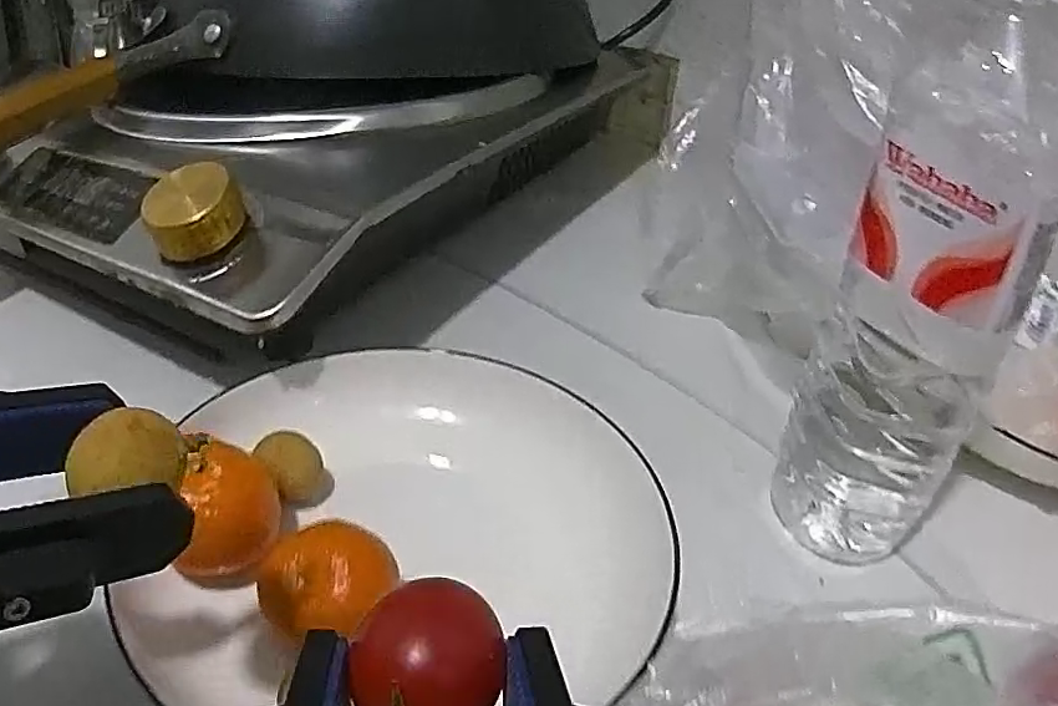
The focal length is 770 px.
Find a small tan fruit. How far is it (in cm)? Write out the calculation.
Pixel: (299, 461)
Edges: (272, 432), (318, 503)
Apparent size = √((318 - 272)² + (503 - 432)²) = 85 px
Physical size ≈ 2.9 cm
Depth = focal length · physical size / apparent size = 770 · 2.9 / 85 = 26.3 cm
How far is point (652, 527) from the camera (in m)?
0.234
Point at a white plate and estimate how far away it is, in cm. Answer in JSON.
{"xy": [535, 431], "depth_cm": 27.8}
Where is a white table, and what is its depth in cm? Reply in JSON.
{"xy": [535, 306], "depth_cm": 38.2}
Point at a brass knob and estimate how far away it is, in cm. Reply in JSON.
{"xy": [192, 212], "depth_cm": 26.4}
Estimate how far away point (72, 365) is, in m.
0.347
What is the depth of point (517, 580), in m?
0.246
